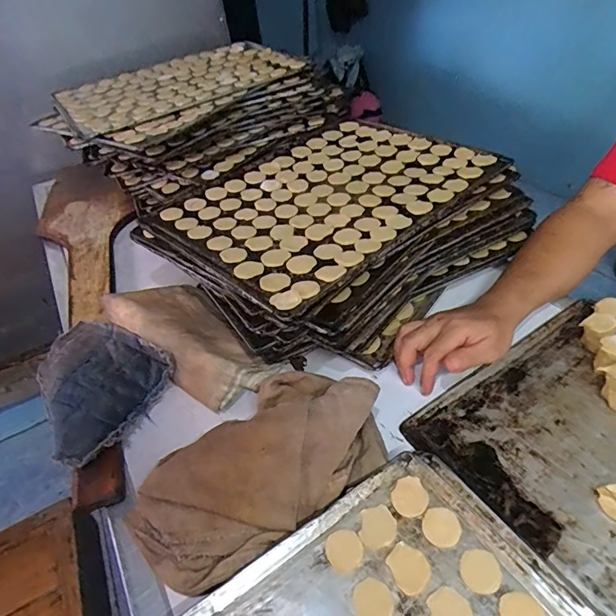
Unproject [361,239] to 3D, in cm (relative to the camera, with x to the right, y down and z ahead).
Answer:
(6.5, -8.3, 53.2)

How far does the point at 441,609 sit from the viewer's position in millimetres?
331

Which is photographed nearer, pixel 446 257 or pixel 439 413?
pixel 439 413

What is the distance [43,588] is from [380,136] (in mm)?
1141

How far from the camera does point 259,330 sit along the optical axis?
0.49 metres

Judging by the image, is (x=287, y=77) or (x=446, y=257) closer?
(x=446, y=257)

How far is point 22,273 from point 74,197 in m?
0.36

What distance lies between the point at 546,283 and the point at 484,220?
12.4 centimetres

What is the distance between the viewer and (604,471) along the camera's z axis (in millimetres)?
415

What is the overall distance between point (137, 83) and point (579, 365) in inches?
36.59

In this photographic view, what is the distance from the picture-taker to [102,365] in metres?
0.55

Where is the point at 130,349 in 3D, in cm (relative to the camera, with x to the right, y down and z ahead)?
(-22.6, 5.3, 55.7)

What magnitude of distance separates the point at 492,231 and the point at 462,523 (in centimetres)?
41.5

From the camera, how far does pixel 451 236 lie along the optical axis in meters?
0.60

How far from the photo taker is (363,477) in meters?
0.41

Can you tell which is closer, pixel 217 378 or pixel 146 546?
pixel 146 546

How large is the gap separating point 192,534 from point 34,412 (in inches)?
50.72

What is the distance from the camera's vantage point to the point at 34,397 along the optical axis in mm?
1390

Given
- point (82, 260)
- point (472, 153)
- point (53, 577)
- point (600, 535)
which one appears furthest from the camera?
point (53, 577)

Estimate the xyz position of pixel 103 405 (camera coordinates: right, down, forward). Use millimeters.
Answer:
(-235, 112, 504)

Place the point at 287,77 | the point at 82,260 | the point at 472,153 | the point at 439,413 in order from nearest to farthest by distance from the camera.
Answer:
the point at 439,413 → the point at 472,153 → the point at 82,260 → the point at 287,77

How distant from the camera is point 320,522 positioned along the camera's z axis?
38.3 cm

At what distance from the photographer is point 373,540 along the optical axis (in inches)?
14.59
